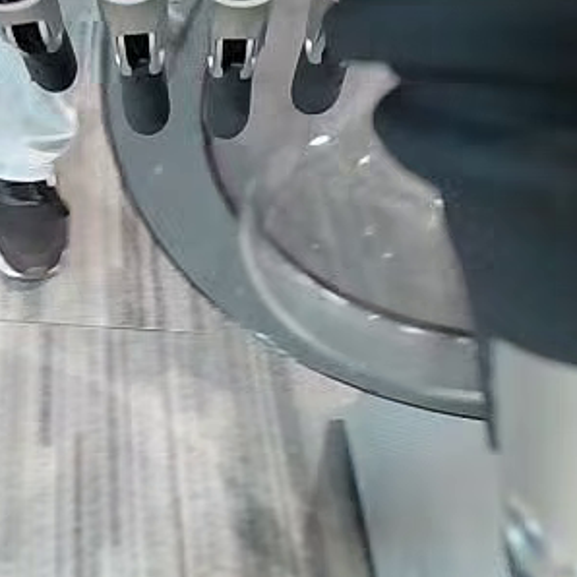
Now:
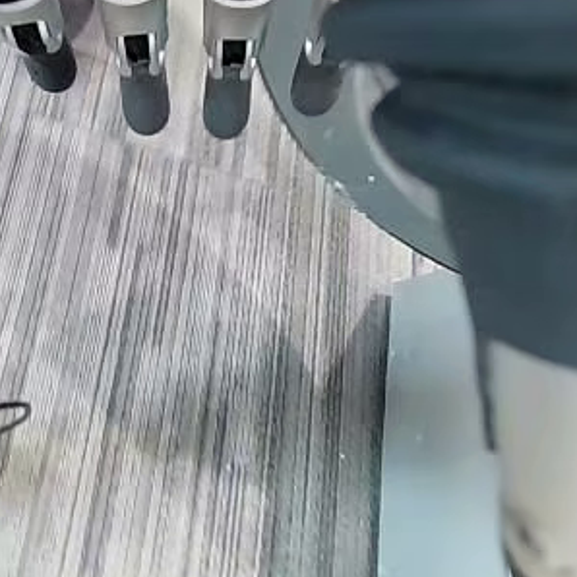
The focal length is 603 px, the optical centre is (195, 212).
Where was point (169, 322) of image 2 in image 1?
[124, 514]
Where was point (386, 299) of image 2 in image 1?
[340, 423]
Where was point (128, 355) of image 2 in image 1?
[86, 566]
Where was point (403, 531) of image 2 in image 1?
out of view
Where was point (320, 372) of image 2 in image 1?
[296, 525]
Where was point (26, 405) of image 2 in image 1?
out of view
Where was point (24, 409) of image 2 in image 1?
out of view
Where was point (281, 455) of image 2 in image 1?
out of view
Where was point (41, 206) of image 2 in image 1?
out of view
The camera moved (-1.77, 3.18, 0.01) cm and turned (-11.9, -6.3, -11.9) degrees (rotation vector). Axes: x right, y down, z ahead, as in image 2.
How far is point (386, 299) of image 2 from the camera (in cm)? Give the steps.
Same point in image 1: (340, 423)
Lens distortion: small
Corrected for the turn = (340, 423) rotated by (11.9, 6.3, 11.9) degrees = (369, 326)
Disparity in y = 326 - 299 = 27 px
Pixels from centre = 326 - 212 = 114 px
Depth = (focal length × move down - pixels from centre × move ahead) / disparity = (603 × 3.18 - 114 × 0.01) / 27 = (1917.54 - 1.14) / 27 = 1916.4 / 27 = 71.0 cm
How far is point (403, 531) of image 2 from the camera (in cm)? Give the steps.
Same point in image 1: out of view, so can't triangulate
Depth by eye ≈ 55.7 cm
